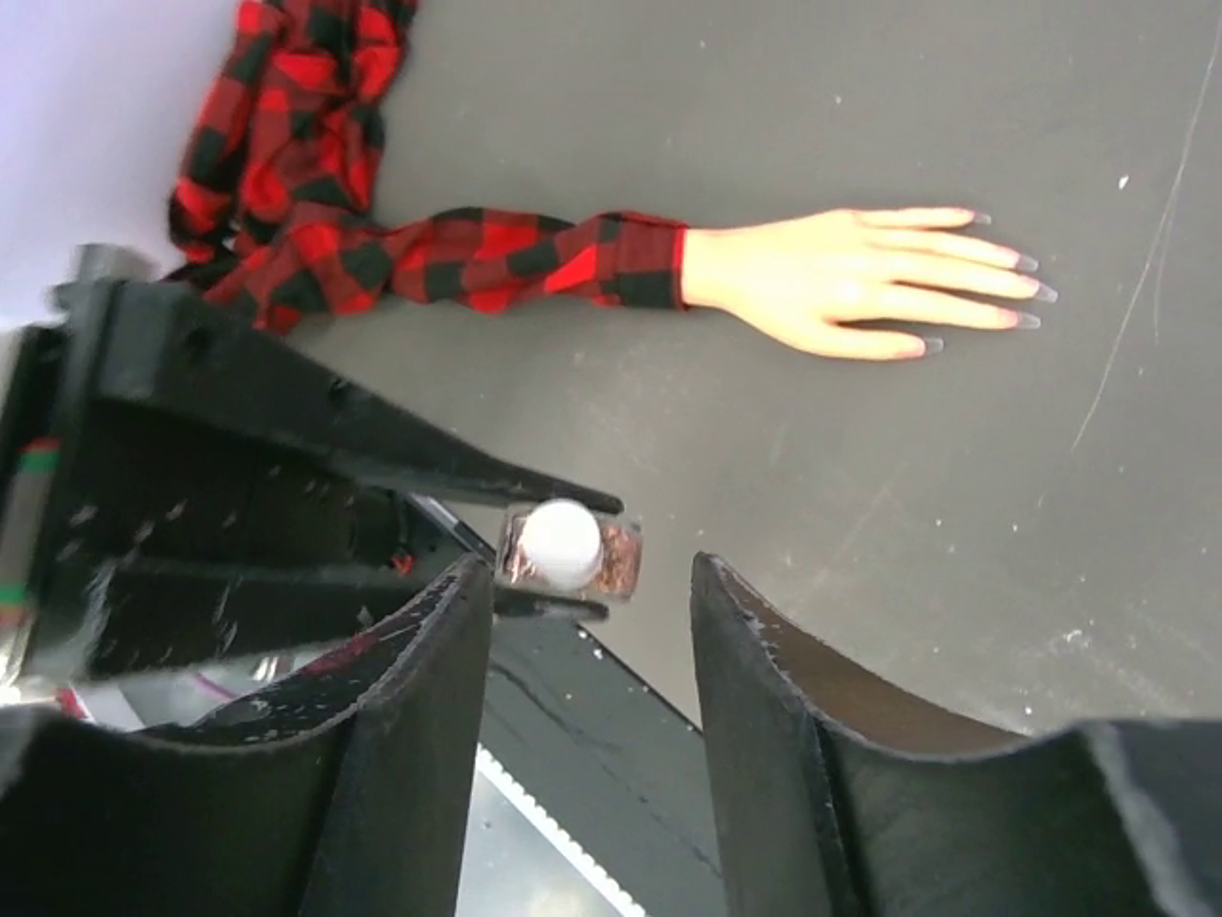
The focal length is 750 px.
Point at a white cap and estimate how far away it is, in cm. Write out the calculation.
Position in the image: (562, 535)
Opposite edges: (560, 499), (560, 589)
Span in the image = 589 - 499 = 90 px
Physical span ≈ 2.1 cm
Distance from the camera = focal length × physical span / span in the image = 750 × 2.1 / 90 = 17.5 cm
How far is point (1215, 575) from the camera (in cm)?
38.0
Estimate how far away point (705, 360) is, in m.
0.492
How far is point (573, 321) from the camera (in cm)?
52.9
